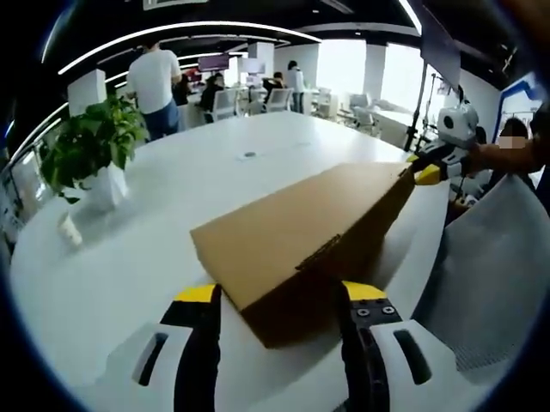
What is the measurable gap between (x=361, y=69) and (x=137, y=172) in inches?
217.85

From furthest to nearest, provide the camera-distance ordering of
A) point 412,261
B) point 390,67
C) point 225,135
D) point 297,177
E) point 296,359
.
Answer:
point 390,67, point 225,135, point 297,177, point 412,261, point 296,359

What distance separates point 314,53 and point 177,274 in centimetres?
656.2

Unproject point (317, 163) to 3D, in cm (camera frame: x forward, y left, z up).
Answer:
(55.2, -11.4, 13.1)

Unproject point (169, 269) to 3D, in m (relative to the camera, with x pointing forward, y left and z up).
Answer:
(0.251, 0.187, -0.108)

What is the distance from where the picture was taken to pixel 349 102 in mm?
4311

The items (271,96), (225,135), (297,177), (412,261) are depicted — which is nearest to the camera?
(412,261)

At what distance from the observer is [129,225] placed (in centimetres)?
31.8

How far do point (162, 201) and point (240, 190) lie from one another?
0.205 metres

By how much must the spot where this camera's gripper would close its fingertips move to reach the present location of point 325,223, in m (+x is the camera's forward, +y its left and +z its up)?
(0.018, -0.038, 0.036)

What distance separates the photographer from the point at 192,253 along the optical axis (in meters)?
0.283

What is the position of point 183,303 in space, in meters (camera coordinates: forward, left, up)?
(0.079, 0.054, -0.054)

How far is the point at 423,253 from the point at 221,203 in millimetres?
452

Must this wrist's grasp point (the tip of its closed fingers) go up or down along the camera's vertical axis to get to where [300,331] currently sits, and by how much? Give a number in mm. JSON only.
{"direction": "down", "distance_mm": 114}

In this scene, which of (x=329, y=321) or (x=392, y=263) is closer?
(x=329, y=321)

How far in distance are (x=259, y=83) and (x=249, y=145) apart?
361.3cm

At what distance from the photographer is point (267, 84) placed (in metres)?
2.576

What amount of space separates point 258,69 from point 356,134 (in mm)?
3455

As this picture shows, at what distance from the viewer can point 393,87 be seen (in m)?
3.290

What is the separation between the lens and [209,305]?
8.1 centimetres

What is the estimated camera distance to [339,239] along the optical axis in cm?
12.5

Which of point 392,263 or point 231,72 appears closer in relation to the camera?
point 392,263

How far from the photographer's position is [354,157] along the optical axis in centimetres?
61.3

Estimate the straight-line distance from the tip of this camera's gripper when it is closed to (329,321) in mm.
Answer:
151

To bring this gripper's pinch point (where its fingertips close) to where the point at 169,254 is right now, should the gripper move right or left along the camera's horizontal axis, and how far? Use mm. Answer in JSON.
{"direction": "left", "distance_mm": 197}

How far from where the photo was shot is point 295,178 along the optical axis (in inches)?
18.71

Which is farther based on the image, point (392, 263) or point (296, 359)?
point (392, 263)
